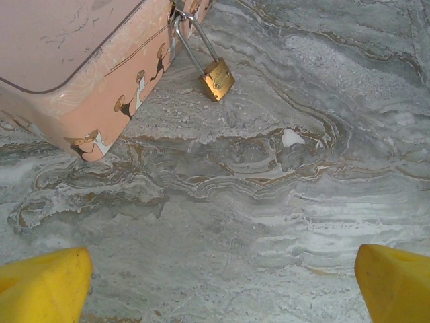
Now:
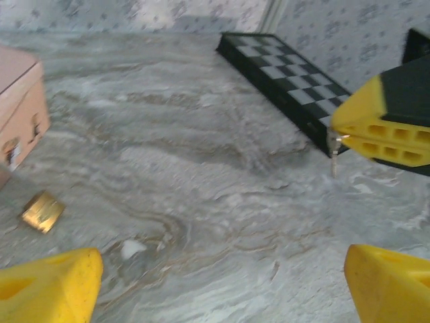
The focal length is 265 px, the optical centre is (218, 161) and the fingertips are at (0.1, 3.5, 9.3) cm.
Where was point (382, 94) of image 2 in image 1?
out of view
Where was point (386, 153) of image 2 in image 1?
out of view
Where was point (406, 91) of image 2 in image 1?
out of view
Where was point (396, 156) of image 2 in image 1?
out of view
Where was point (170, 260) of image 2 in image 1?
[328, 161]
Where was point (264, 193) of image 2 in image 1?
out of view
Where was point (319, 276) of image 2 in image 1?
out of view
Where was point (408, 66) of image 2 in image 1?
out of view
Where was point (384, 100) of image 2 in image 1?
out of view
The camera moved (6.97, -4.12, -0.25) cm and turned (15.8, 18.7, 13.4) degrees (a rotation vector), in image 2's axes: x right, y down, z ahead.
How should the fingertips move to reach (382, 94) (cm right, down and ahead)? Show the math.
In image 1: out of view, so can't triangulate
Depth by eye ≈ 15.9 cm
Right of the camera ≈ 10.0 cm
Down from the camera ≈ -4.1 cm
Offset = (right, down, depth) - fingertips = (10.0, -4.1, 15.9) - (0.1, 3.5, 9.3) = (9.9, -7.6, 6.6) cm
Would closing now pinch that exact spot? no
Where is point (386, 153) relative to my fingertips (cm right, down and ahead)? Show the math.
In image 1: out of view, so can't triangulate
Depth by eye ≈ 17.7 cm
Right of the camera ≈ 11.4 cm
Down from the camera ≈ -0.6 cm
Offset = (right, down, depth) - fingertips = (11.4, -0.6, 17.7) - (0.1, 3.5, 9.3) = (11.3, -4.1, 8.4) cm
Would closing now pinch that exact spot? no
